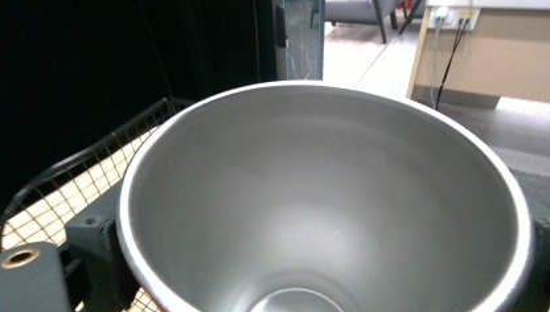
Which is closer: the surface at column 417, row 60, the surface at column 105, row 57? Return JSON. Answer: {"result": "surface at column 105, row 57"}
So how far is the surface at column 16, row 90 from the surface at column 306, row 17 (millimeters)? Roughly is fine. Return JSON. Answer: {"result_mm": 1301}
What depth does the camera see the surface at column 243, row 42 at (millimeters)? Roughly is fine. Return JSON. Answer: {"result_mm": 1266}
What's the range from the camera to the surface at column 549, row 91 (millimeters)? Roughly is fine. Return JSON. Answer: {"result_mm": 1154}
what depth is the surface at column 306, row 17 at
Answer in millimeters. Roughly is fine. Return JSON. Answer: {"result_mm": 1556}
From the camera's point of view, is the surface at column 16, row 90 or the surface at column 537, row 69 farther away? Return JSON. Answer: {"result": "surface at column 537, row 69"}
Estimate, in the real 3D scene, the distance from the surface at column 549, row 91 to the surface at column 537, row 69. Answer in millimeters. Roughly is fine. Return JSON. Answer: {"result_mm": 111}
